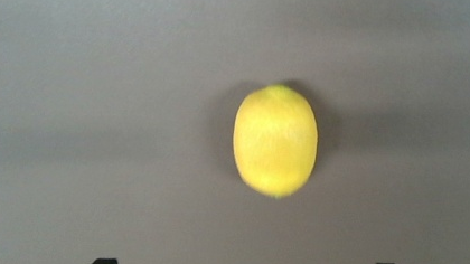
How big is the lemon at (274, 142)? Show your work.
True span ≈ 8.1 cm
Edges: (269, 195), (280, 84)
Span in the image = sqrt((280 - 269)^2 + (195 - 84)^2) = 112 px
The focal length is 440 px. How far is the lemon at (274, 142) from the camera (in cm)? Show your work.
Depth = focal length * true span / span in the image = 440 * 8.1 / 112 = 31.8 cm
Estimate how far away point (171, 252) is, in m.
0.383
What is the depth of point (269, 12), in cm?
32.8
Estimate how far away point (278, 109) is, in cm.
29.6
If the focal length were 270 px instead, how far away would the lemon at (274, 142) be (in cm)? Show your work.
Depth = focal length * true span / span in the image = 270 * 8.1 / 112 = 19.5 cm
